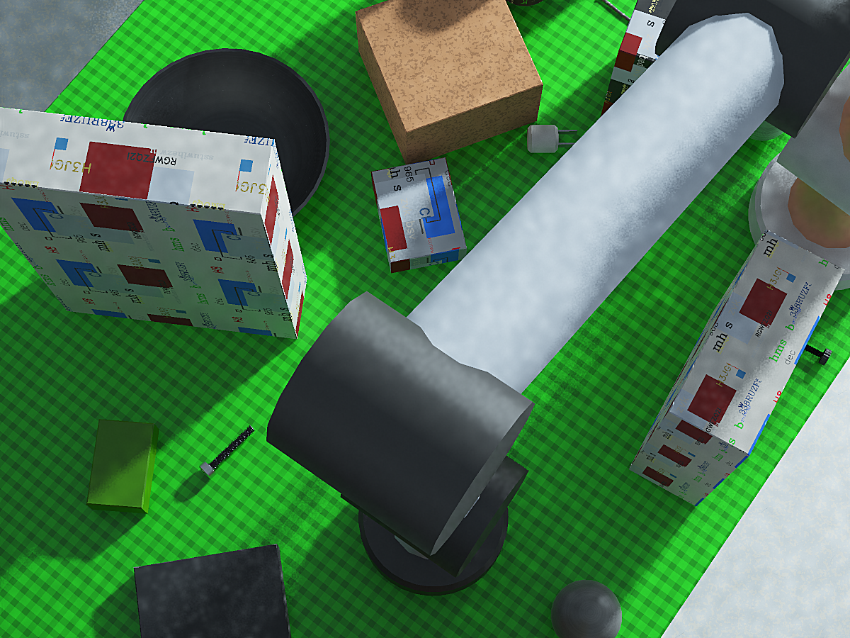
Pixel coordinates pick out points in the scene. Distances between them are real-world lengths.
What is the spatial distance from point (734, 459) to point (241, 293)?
0.402m

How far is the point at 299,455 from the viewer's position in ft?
2.361

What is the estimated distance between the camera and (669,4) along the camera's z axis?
3.874ft

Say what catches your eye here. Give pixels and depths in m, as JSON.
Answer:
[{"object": "bolt", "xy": [224, 454], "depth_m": 1.217}, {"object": "ball", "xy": [586, 611], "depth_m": 1.134}]

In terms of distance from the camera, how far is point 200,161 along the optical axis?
985mm

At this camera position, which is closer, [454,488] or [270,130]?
[454,488]

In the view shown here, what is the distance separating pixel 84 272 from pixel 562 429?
41.8 cm

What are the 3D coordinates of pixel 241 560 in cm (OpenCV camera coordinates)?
(-14.9, 19.7, 118.0)

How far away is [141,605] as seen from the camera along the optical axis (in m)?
1.169

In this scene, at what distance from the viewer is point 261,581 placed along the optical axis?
1175 millimetres

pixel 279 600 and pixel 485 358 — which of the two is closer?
pixel 485 358

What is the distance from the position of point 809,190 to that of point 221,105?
523 mm

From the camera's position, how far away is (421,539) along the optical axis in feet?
2.314

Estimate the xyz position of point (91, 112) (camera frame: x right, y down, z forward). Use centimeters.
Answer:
(-30.4, -18.8, 132.2)

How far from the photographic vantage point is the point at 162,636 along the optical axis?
1.162 meters

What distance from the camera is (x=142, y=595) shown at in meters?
1.172

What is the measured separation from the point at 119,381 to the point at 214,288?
0.159 meters

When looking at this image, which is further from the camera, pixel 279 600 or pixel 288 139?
pixel 288 139
